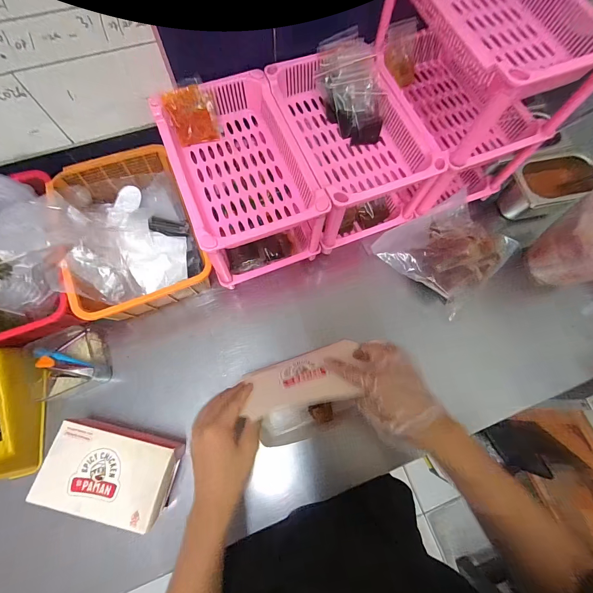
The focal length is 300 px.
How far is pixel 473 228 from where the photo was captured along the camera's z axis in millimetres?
589

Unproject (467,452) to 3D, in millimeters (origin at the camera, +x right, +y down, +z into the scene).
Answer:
(195, 177, 344)

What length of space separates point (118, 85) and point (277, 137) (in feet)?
0.897

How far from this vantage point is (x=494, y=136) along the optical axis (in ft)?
1.844

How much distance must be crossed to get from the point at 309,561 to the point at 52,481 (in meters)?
0.379

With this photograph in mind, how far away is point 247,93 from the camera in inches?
20.93

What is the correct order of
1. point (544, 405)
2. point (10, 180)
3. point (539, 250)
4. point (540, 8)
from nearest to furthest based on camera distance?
point (540, 8) → point (10, 180) → point (539, 250) → point (544, 405)

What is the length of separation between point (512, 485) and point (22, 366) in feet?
2.272

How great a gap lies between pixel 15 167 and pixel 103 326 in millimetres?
333

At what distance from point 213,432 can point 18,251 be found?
38.7 cm

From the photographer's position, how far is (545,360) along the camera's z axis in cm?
68.3

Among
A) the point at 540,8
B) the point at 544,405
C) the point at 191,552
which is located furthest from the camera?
the point at 544,405

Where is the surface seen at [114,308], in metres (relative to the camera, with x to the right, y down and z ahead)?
(-0.284, 0.019, 0.473)

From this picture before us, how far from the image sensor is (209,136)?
0.534m

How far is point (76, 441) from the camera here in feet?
1.477

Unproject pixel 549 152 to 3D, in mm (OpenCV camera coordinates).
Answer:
(526, -300, 630)

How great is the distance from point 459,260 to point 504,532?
41.6 centimetres

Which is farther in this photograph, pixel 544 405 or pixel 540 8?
pixel 544 405

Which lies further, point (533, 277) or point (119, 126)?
point (533, 277)

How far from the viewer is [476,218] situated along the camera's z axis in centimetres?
69.2

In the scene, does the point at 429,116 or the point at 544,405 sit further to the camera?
the point at 544,405

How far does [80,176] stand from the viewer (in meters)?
0.560

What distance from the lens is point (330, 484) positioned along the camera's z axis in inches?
24.45
